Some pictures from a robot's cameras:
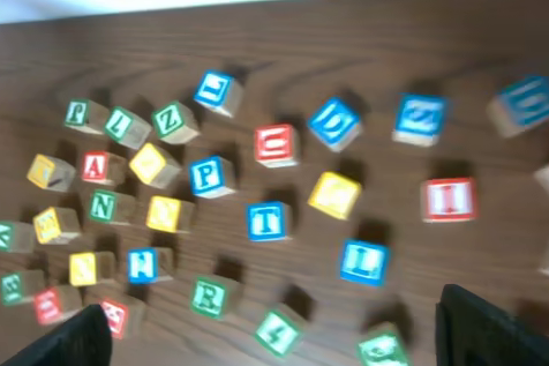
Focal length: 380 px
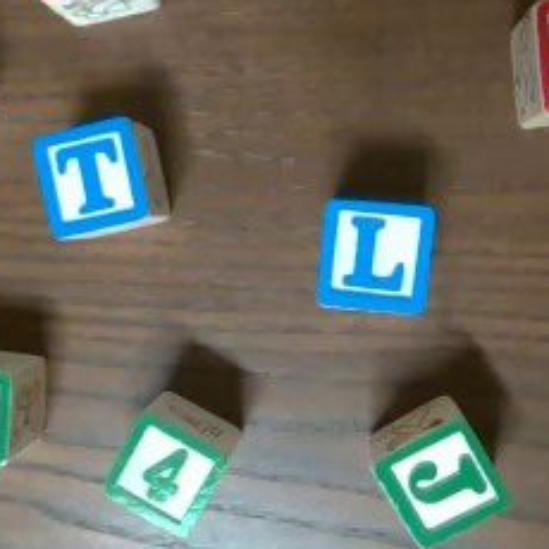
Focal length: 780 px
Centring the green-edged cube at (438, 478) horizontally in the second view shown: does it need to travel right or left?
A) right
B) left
B) left

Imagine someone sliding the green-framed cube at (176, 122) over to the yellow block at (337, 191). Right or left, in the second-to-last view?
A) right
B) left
A) right

